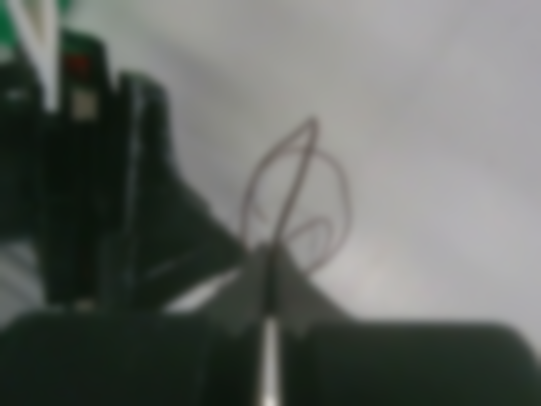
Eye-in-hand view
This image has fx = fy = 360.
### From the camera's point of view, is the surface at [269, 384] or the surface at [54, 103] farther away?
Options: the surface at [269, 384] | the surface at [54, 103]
the surface at [269, 384]

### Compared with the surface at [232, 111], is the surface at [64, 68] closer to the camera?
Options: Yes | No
Yes

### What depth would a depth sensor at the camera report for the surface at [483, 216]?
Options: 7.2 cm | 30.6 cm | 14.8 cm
30.6 cm

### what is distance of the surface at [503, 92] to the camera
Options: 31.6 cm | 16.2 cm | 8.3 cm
31.6 cm

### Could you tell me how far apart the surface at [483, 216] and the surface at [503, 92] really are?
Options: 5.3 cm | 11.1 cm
11.1 cm

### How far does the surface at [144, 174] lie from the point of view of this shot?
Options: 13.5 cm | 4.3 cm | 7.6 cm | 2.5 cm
13.5 cm

